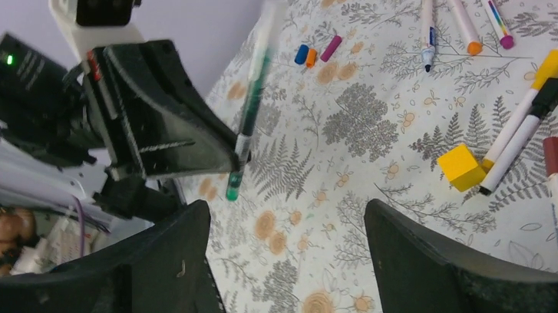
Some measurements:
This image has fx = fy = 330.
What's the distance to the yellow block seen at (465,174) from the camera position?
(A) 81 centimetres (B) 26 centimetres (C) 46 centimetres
(B)
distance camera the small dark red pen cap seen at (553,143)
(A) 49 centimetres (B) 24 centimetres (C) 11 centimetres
(B)
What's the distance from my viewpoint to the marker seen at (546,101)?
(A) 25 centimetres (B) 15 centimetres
(A)
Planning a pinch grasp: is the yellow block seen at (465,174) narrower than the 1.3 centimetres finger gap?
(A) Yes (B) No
(B)
